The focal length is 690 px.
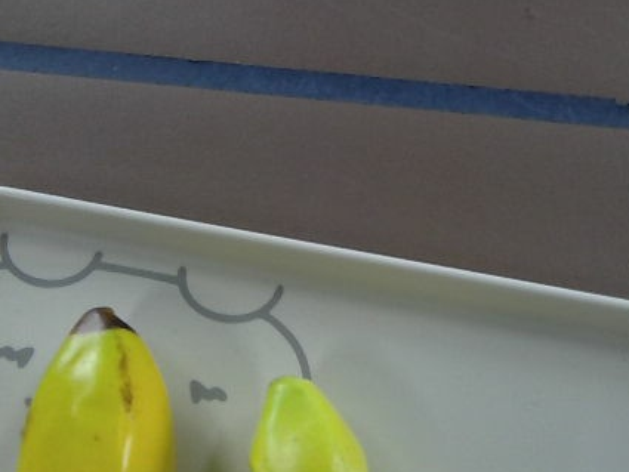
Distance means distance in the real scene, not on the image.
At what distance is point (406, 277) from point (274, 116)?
0.066m

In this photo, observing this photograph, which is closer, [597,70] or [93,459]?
[93,459]

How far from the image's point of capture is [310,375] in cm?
19.2

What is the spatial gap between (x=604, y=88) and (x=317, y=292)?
0.361ft

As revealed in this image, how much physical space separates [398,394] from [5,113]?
0.149 meters

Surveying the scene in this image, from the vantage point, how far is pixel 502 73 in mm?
215

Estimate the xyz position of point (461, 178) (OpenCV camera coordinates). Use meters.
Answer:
(0.044, -0.017, 0.207)

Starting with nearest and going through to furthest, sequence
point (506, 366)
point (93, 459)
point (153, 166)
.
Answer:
point (93, 459)
point (506, 366)
point (153, 166)

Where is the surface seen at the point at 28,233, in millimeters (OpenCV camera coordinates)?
(-84, -1, 204)

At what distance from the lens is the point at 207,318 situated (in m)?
0.197

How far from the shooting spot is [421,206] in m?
0.205

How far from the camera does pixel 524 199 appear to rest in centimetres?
20.4

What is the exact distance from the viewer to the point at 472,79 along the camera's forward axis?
215mm

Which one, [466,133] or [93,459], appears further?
[466,133]

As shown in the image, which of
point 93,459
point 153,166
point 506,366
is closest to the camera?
point 93,459

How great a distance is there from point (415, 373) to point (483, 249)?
41 mm

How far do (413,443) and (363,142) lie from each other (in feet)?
0.290

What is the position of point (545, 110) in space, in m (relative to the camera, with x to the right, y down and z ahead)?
(0.071, -0.039, 0.211)

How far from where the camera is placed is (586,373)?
0.189 m

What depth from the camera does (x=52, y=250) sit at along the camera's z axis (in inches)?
8.02

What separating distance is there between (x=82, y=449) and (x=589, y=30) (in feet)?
0.626

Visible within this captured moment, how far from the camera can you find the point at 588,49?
0.708 feet
